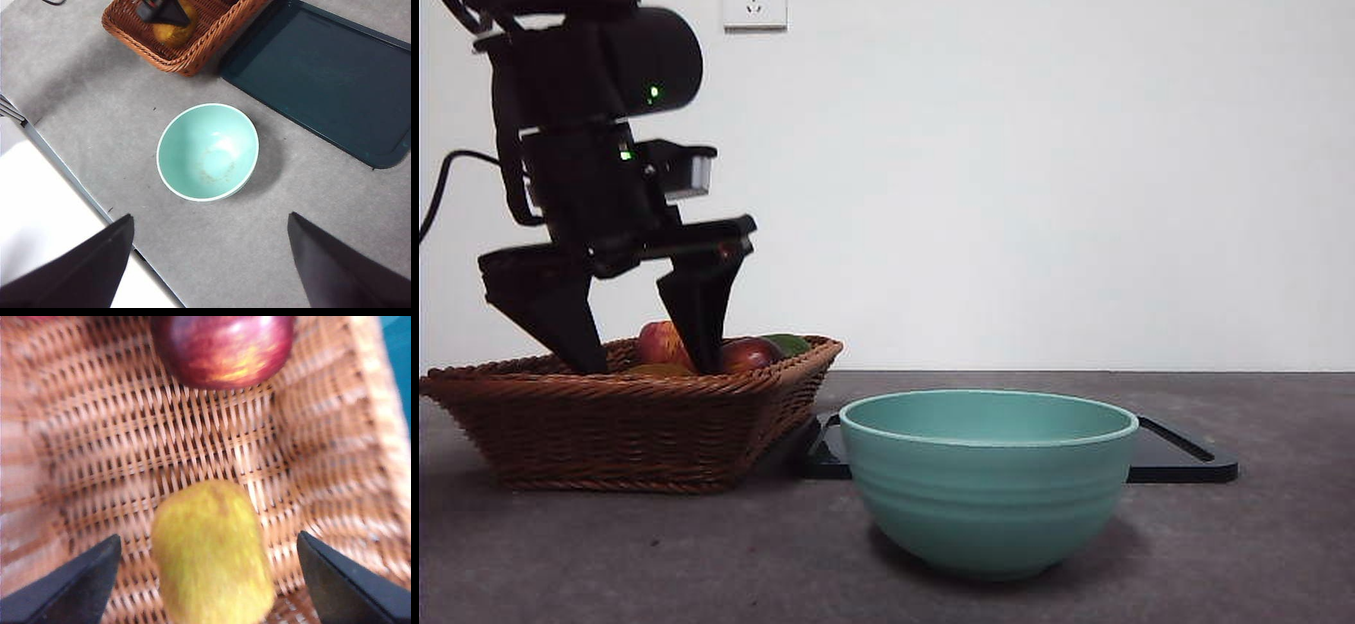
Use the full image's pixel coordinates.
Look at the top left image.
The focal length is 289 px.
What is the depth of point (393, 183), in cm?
31.5
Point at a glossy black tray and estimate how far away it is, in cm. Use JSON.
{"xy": [321, 77], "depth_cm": 37.9}
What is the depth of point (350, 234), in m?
0.307
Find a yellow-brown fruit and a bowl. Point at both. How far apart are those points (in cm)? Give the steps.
Yellow-brown fruit: at (175, 29), depth ≈ 42.0 cm
Bowl: at (207, 152), depth ≈ 38.3 cm
Offset across the image ≈ 18.4 cm
Depth offset = 42.0 - 38.3 = 3.7 cm
Straight-line distance = sqrt(offset across the image^2 + depth offset^2) = sqrt(18.4^2 + 3.7^2) = 18.8 cm
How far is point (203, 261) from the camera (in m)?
0.335
